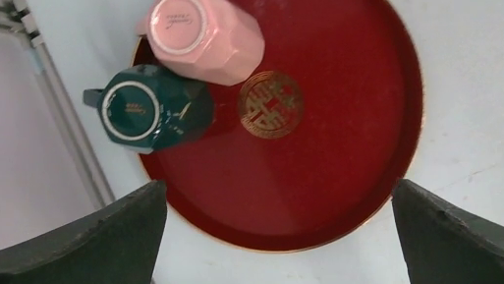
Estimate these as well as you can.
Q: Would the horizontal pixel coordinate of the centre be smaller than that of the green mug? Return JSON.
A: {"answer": "no"}
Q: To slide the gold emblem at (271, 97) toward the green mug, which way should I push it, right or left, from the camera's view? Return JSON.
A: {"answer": "left"}
